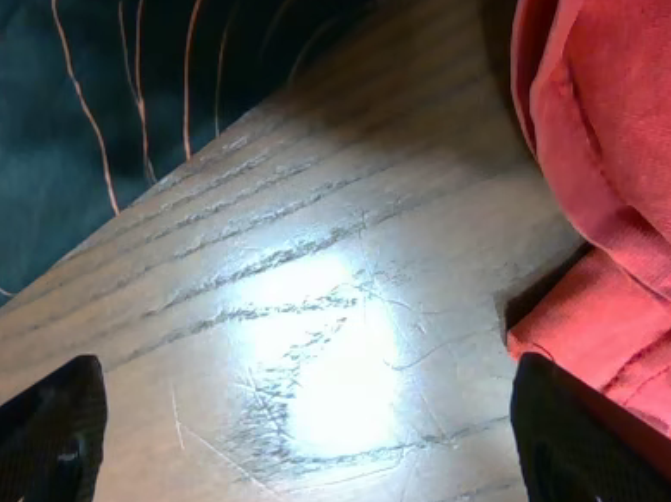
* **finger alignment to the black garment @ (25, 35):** 2.4 inches left, 2.1 inches up.
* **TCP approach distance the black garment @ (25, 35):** 2.1 inches.
